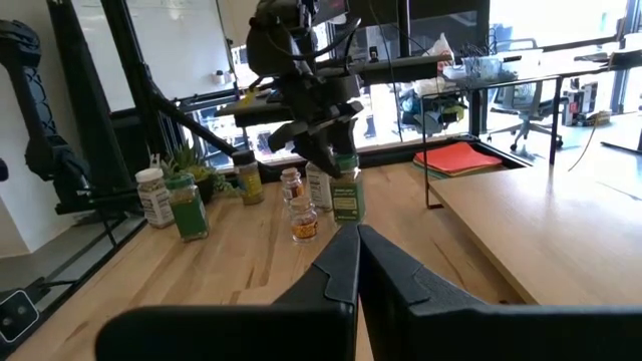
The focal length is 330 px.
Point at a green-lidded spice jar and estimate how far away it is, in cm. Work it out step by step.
Position in the image: (246, 165)
Opposite edges: (242, 150), (254, 204)
Span in pixels = √((254 - 242)² + (204 - 150)²) = 55 px
Actual span ≈ 11.1 cm
Distance = focal length × actual span / span in pixels = 330 × 11.1 / 55 = 66.6 cm
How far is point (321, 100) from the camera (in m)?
0.459
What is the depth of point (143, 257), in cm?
51.3
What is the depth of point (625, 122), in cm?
318.9
